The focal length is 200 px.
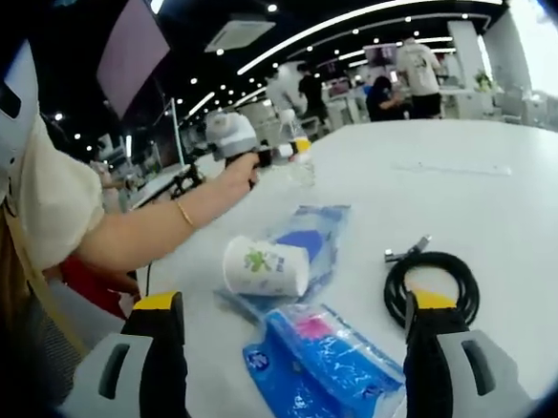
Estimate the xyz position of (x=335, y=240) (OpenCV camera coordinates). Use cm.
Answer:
(7.9, 4.5, 27.3)

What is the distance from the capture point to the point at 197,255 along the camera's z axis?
0.387 m

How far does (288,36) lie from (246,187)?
4.414 meters

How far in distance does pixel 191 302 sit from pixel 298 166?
12.61 inches

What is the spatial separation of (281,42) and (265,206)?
4380 mm

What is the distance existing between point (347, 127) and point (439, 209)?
0.864 meters

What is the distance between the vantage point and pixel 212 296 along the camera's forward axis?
269mm

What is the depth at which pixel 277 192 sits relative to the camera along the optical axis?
0.515 metres

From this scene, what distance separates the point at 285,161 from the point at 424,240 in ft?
0.862

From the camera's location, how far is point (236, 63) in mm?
3565

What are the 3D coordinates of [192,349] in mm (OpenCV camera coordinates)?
(-111, 175, 191)

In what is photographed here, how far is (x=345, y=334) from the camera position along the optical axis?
15.5 cm

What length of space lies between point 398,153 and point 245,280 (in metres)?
0.500

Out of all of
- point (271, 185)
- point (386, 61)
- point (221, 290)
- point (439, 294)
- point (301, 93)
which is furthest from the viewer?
point (301, 93)

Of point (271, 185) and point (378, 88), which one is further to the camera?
point (378, 88)

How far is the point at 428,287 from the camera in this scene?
0.509 feet

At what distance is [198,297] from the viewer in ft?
0.906

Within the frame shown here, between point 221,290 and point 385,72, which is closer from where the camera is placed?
point 221,290

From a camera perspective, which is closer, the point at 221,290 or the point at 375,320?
the point at 375,320

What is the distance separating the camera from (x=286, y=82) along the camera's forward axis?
3.140 metres

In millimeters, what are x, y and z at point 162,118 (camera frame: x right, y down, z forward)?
(-452, -342, 631)

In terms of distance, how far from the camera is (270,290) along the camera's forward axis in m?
0.194

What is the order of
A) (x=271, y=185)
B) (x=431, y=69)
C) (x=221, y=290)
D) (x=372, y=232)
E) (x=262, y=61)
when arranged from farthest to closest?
1. (x=262, y=61)
2. (x=431, y=69)
3. (x=271, y=185)
4. (x=372, y=232)
5. (x=221, y=290)
